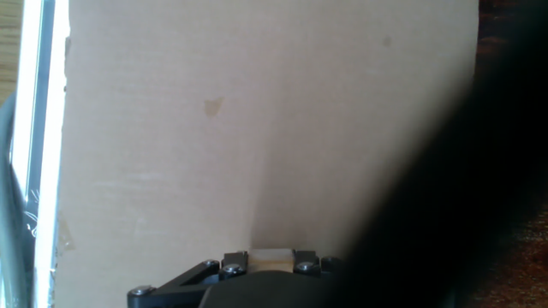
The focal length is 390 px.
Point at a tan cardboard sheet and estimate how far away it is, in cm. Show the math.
Position in the image: (253, 105)
Opposite edges: (62, 154), (408, 154)
Apparent size = 408 - 62 = 346 px
Real size ≈ 24.7 cm
Distance = focal length · real size / apparent size = 390 · 24.7 / 346 = 27.8 cm
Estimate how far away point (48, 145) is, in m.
0.276
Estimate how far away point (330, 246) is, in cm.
28.1
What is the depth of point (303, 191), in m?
0.279
